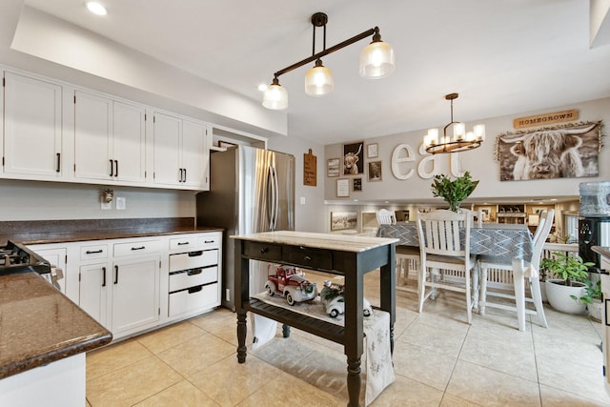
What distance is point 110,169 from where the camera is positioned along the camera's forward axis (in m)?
2.35

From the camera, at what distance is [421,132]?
14.2 ft

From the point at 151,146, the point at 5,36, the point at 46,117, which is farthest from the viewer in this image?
the point at 151,146

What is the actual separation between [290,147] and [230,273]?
2492 millimetres

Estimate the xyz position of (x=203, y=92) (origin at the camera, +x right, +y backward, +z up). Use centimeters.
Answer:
(-102, -272, 111)

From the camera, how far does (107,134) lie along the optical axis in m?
2.33

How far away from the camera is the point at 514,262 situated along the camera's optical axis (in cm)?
251

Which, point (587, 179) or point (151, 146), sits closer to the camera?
point (151, 146)

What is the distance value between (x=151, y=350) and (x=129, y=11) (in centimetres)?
244

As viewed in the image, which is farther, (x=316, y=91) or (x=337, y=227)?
(x=337, y=227)

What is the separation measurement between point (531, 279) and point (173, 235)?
334 cm

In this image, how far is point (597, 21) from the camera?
1.56 metres

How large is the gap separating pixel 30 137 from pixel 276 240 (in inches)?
77.4

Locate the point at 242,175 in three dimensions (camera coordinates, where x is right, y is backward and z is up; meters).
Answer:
(-0.66, -2.89, 0.29)

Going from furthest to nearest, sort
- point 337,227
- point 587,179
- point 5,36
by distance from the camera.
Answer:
point 337,227
point 587,179
point 5,36

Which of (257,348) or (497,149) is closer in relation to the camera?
(257,348)

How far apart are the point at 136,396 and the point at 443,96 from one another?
12.6 ft

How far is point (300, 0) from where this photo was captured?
5.67 ft

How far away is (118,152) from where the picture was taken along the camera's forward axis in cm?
240

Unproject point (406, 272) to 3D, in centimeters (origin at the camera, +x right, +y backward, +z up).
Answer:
(137, -368, -93)

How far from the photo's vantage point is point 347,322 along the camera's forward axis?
144 cm

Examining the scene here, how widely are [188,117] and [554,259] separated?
421cm

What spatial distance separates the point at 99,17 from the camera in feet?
6.15
